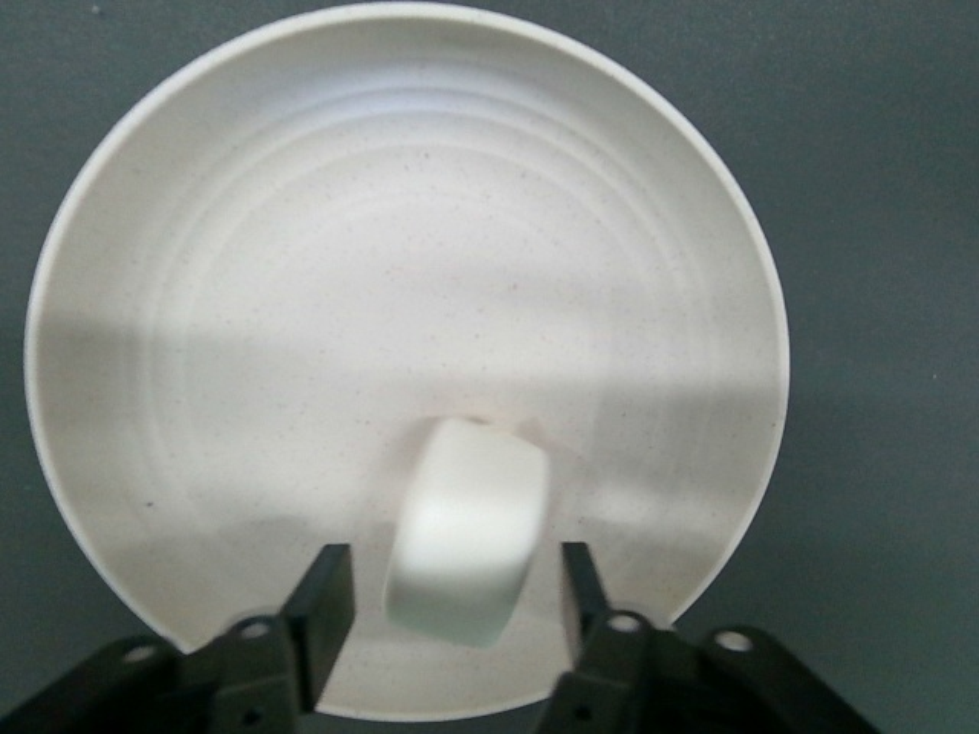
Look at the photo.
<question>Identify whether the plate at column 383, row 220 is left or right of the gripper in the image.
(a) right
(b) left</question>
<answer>b</answer>
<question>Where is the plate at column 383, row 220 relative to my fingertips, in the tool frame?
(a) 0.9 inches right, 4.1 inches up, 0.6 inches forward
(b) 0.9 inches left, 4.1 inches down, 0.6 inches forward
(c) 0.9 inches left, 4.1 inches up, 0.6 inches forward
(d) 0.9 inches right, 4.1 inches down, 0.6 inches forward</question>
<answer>c</answer>
